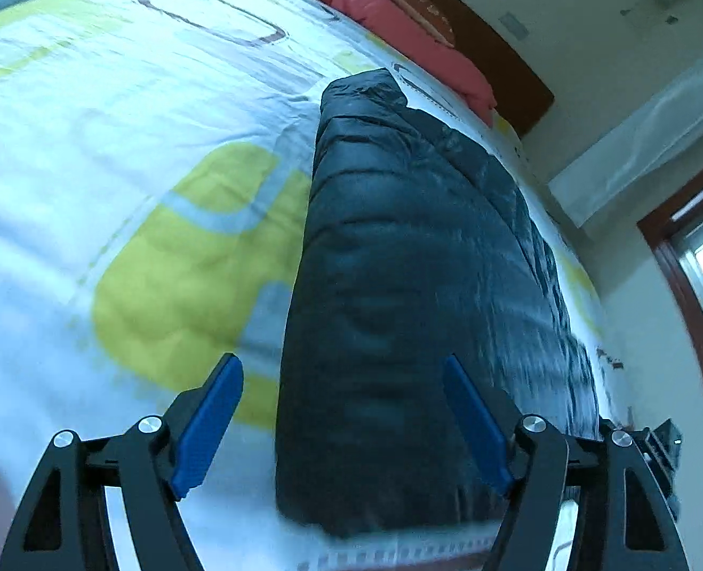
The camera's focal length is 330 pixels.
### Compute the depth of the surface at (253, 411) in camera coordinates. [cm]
14.6 centimeters

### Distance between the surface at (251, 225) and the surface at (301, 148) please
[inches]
4.4 inches

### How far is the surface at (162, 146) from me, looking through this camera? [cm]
18.0 centimeters

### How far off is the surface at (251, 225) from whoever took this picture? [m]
0.197 meters

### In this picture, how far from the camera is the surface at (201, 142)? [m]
0.202 meters

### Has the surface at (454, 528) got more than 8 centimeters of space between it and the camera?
yes

